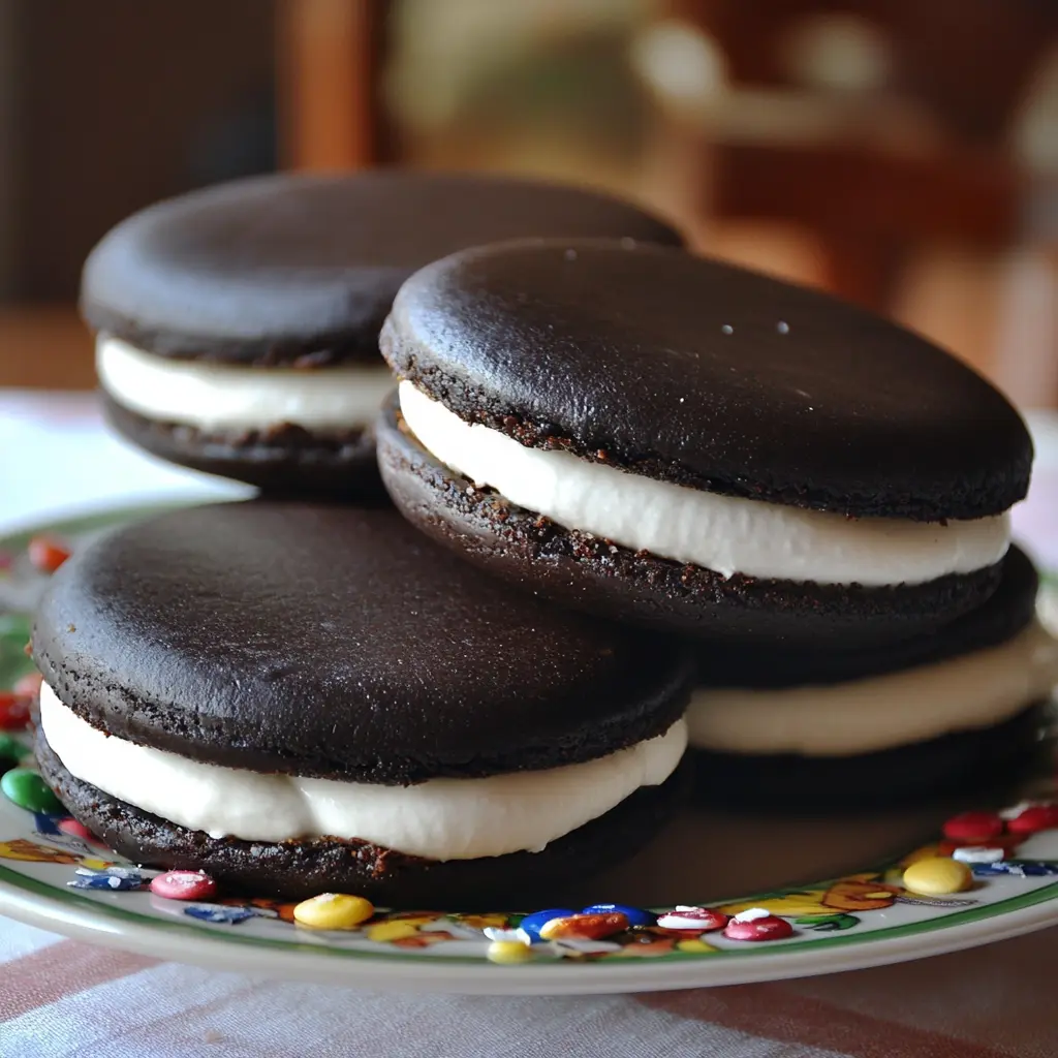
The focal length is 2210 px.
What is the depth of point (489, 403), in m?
0.322
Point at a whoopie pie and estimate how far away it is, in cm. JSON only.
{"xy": [349, 713], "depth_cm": 29.8}
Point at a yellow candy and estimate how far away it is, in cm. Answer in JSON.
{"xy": [334, 911], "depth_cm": 28.9}
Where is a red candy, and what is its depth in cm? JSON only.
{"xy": [693, 920], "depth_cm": 29.4}
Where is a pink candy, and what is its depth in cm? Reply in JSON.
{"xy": [184, 885], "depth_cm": 29.6}
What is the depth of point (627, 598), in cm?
32.5
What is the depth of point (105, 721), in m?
0.309
